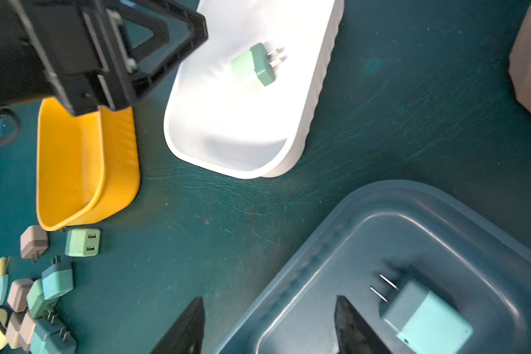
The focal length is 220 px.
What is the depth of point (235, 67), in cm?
28.1
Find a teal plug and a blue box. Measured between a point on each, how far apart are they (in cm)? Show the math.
Teal plug: pixel (428, 329), depth ≈ 16.3 cm
Blue box: pixel (324, 317), depth ≈ 21.7 cm
Gap in the image plane ≈ 6.5 cm
Depth gap = 21.7 - 16.3 = 5.4 cm
Straight-line distance = sqrt(gap in the image plane^2 + depth gap^2) = sqrt(6.5^2 + 5.4^2) = 8.5 cm
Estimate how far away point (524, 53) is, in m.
0.168
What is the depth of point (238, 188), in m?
0.281
